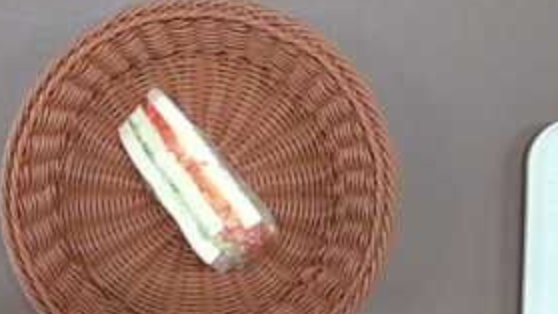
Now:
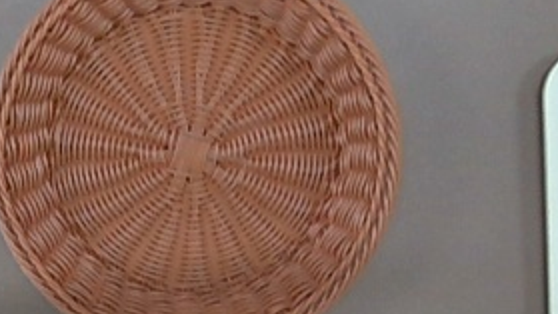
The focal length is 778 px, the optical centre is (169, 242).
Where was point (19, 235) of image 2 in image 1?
[26, 261]
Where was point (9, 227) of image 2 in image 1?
[16, 253]
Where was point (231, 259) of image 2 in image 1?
[226, 296]
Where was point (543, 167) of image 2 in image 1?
[523, 227]
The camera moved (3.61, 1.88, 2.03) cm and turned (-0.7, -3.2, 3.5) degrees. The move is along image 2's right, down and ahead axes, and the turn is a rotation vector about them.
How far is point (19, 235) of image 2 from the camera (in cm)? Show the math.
In image 1: (26, 261)
Lens distortion: small
Corrected for the turn = (26, 261) rotated by (0.7, 3.2, -3.5) degrees = (72, 259)
Parallax in x = 72 - 19 = 53 px
Pixels from centre = 72 - 169 = -97 px
Depth = (focal length · move right - pixels from centre · move ahead) / parallax = (778 · 3.61 - (-97) · 2.03) / 53 = (2808.58 - (-196.91)) / 53 = 3005.49 / 53 = 56.7 cm
